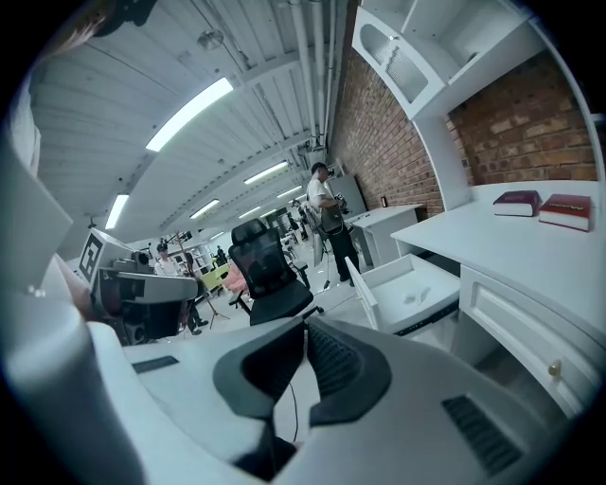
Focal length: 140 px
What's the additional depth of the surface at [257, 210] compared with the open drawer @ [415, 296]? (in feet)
11.9 feet
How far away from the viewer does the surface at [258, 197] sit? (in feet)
13.2 feet
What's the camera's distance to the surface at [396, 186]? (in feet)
4.6 feet
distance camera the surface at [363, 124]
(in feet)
4.5 feet
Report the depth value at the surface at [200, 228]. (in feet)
13.0 feet
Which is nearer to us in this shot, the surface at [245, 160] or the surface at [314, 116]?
The surface at [314, 116]
